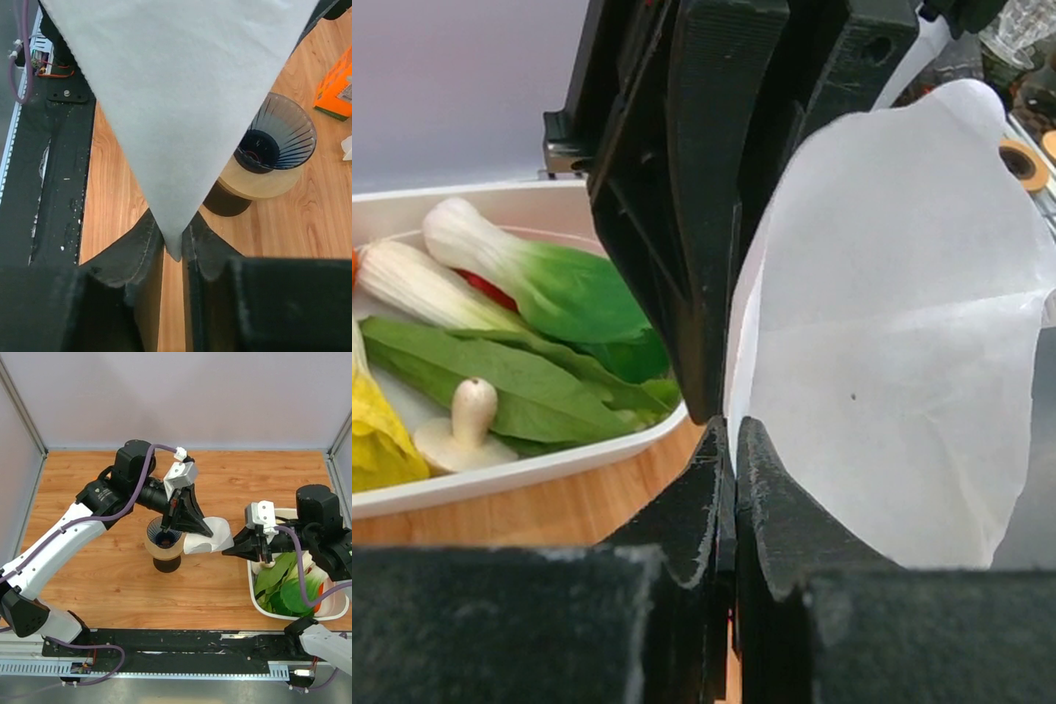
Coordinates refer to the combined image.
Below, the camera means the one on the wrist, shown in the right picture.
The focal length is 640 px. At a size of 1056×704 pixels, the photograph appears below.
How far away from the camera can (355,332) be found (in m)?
0.51

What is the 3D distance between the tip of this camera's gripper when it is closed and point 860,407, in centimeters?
3.1

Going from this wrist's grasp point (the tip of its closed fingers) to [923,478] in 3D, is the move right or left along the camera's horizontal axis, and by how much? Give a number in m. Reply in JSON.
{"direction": "right", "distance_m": 0.044}

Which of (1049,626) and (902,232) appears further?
(902,232)

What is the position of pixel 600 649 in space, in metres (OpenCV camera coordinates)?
(-0.005, 0.015, 0.031)

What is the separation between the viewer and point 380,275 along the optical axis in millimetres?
549

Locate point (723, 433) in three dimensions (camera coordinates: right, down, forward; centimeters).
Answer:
(0.4, 1.7, 13.2)

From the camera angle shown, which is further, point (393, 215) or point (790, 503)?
point (393, 215)

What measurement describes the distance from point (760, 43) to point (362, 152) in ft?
2.25

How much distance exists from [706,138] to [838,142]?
0.113 feet

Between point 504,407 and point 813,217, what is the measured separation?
0.38m

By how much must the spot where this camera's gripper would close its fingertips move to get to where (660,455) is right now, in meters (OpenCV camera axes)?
(-0.044, 0.070, 0.397)

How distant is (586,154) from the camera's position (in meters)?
0.20

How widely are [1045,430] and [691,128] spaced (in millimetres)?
596

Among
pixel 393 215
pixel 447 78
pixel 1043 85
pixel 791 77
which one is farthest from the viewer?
pixel 1043 85

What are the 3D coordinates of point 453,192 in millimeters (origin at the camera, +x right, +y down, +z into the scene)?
(-217, -138, 565)

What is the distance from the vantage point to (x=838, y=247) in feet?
0.53

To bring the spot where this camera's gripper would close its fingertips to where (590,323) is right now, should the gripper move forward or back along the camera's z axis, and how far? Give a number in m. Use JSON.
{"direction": "forward", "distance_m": 0.343}

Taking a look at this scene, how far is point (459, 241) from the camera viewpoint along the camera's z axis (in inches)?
21.44

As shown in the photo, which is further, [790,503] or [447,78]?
[447,78]

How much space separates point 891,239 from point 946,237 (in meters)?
0.01

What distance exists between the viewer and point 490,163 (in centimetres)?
75.6

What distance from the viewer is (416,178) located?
739 millimetres

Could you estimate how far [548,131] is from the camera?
19.9 centimetres

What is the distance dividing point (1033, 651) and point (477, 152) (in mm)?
797

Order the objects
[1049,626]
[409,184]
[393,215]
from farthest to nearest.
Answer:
[409,184], [393,215], [1049,626]

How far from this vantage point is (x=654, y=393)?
1.645 ft
